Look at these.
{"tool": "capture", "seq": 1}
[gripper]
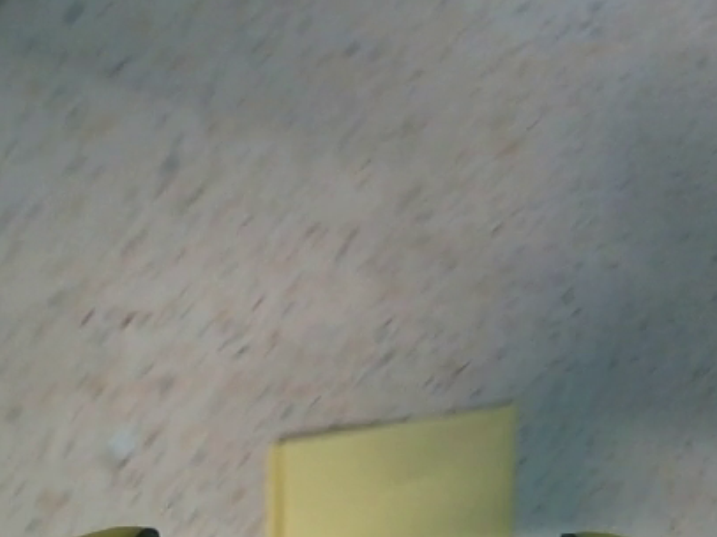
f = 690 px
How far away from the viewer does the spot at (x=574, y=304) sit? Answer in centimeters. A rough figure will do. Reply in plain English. Measured from the camera, the spot at (x=574, y=304) is 26 centimeters away.
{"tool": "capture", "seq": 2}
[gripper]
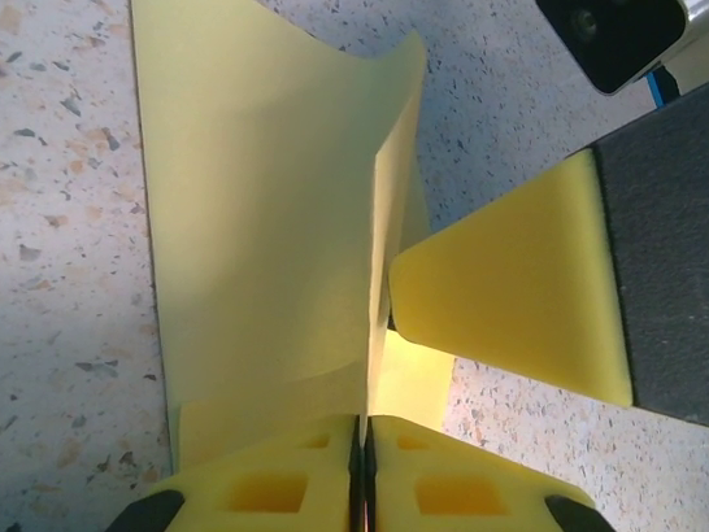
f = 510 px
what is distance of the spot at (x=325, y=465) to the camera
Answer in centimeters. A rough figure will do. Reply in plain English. From the lens, the spot at (x=325, y=465) is about 7 centimeters away.
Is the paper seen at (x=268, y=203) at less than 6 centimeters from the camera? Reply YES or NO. NO
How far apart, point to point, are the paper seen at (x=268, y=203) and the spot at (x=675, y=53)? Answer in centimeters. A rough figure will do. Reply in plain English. The estimated distance from the spot at (x=675, y=53) to the paper seen at (x=268, y=203) is 11 centimeters.
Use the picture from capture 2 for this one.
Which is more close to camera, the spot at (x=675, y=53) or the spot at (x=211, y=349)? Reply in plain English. For the spot at (x=675, y=53) versus the spot at (x=211, y=349), closer to the camera is the spot at (x=211, y=349).
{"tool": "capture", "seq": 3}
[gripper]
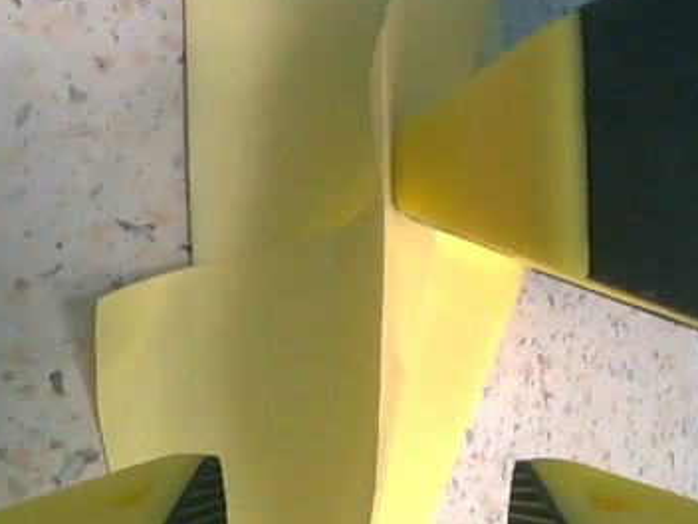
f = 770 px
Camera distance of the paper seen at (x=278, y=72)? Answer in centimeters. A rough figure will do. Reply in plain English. The depth of the paper seen at (x=278, y=72) is 14 centimeters.
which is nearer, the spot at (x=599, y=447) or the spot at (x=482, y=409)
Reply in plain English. Depth-wise, of the spot at (x=599, y=447) and the spot at (x=482, y=409), the nearer is the spot at (x=482, y=409).
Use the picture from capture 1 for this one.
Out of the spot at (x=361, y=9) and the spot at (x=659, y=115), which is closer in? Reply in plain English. In the depth comparison of the spot at (x=361, y=9) and the spot at (x=659, y=115), the closer one is the spot at (x=361, y=9).
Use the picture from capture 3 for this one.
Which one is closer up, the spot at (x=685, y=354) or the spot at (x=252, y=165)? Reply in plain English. Checking the spot at (x=685, y=354) against the spot at (x=252, y=165), the one with less depth is the spot at (x=252, y=165).
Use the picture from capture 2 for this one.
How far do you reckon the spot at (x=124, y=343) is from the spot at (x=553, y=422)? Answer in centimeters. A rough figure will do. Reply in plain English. Going straight from the spot at (x=124, y=343) to the spot at (x=553, y=422) covers 16 centimeters.
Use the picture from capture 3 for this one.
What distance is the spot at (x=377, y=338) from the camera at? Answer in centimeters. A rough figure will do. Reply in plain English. Relative to the camera, the spot at (x=377, y=338) sits at a depth of 14 centimeters.
